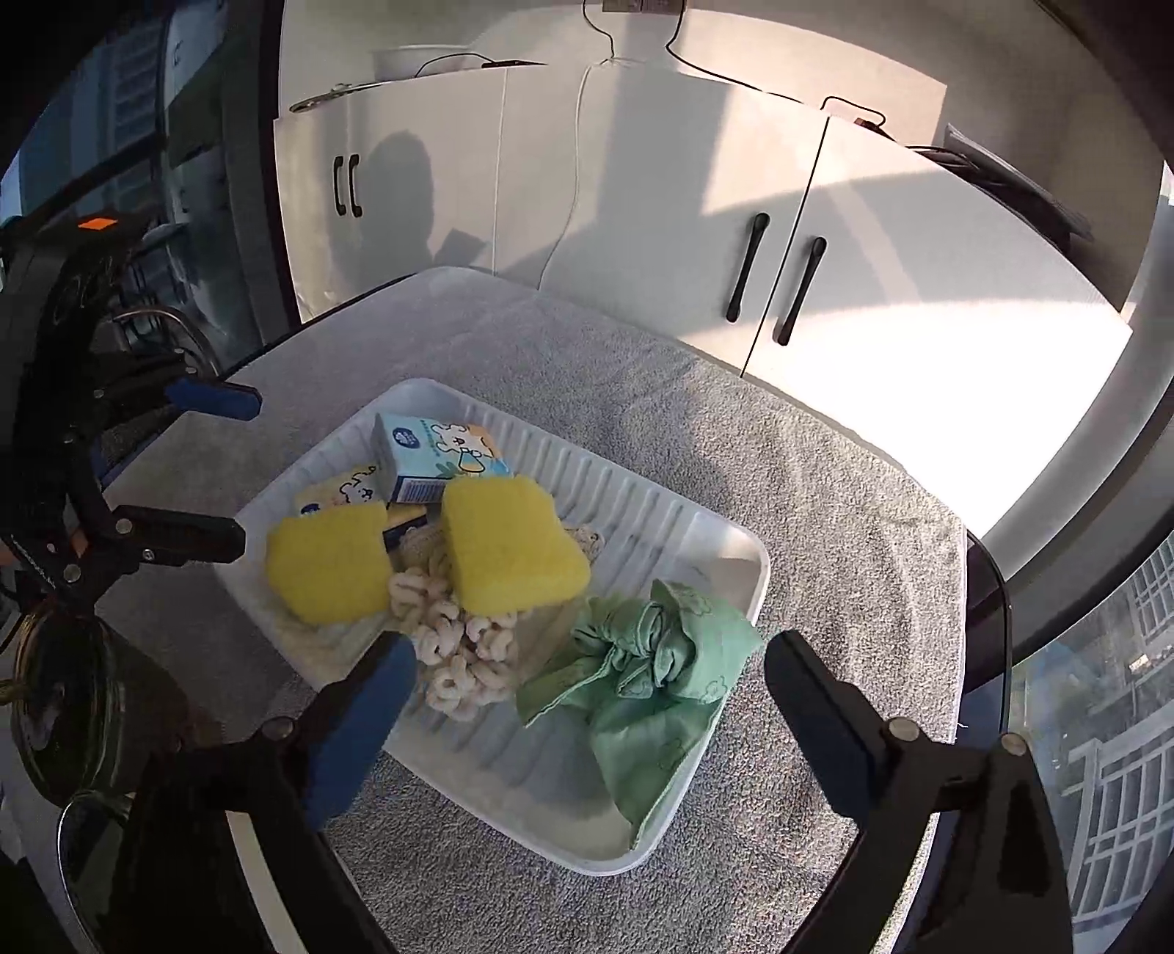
[request] How wide is the yellow egg-shaped sponge at column 511, row 551, so I know how far to open the claw, in m? Leave out the unit.
[reply] 0.053
[request] Based on this photo, what's the distance between the green cloth at column 650, row 671 and the yellow egg-shaped sponge at column 511, row 551, in m? Leave out the unit.
[reply] 0.077
